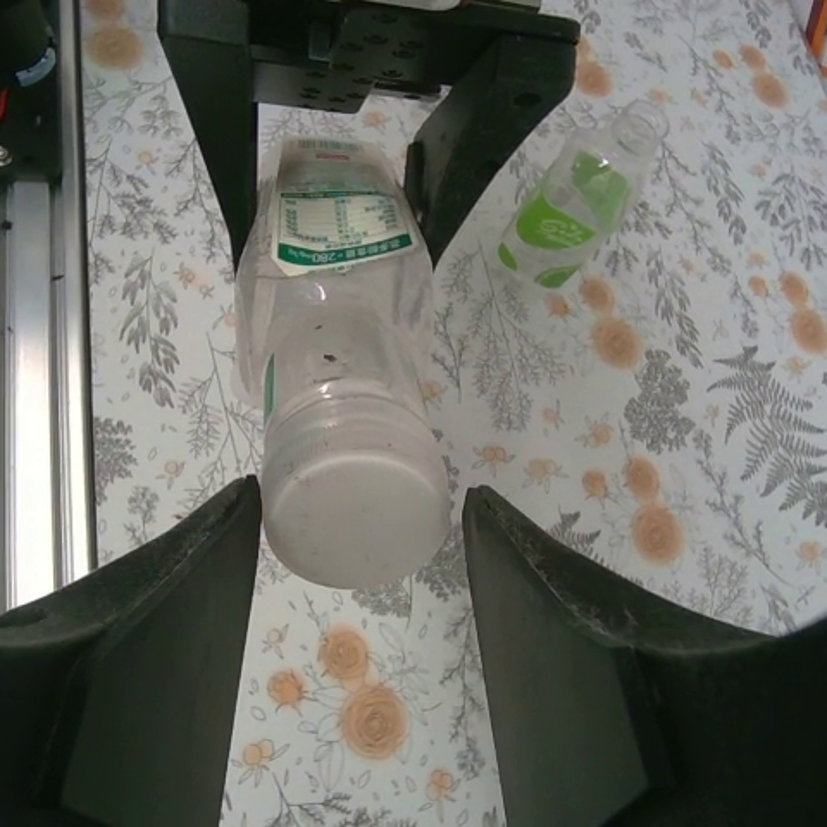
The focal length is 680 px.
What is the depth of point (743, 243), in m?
0.590
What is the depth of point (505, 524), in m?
0.115
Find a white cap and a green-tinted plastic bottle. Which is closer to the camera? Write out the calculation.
White cap: pixel (355, 491), depth ≈ 13.3 cm
Green-tinted plastic bottle: pixel (584, 193), depth ≈ 41.1 cm
Depths: 13.3 < 41.1
Closer to the camera: white cap
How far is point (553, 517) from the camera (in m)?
0.464
